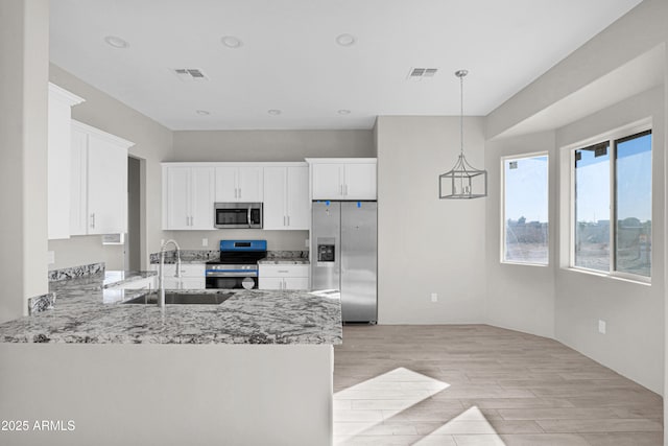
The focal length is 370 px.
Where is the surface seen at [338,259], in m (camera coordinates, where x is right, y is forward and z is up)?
(0.06, 4.86, -0.48)

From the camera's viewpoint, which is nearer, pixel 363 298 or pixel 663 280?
pixel 663 280

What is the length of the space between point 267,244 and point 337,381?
2.80 metres

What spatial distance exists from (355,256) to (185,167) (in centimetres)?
274

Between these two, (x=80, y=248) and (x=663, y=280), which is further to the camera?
(x=80, y=248)

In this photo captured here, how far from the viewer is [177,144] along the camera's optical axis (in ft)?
18.5

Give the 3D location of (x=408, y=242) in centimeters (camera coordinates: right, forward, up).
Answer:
(99, 490, -26)

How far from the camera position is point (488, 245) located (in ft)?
16.0

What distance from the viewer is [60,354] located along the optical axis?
1681 millimetres

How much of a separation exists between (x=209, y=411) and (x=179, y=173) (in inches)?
168

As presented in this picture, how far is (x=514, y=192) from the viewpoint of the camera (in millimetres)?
4738

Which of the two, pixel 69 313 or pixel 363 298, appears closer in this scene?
pixel 69 313

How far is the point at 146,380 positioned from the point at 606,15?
355 centimetres

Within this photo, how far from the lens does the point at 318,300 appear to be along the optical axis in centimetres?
227

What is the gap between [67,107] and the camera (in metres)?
2.41

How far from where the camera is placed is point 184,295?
2512 mm

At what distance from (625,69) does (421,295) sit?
3215mm

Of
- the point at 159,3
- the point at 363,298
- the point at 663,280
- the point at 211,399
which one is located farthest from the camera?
the point at 363,298

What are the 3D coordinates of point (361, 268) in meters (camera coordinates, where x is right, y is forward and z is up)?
(0.36, 4.85, -0.61)

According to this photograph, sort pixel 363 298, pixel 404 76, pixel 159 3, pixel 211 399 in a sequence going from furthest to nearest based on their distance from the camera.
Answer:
pixel 363 298 > pixel 404 76 > pixel 159 3 > pixel 211 399

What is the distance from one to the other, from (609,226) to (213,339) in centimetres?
387

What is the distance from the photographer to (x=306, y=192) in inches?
207

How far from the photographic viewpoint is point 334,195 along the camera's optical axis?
16.4ft
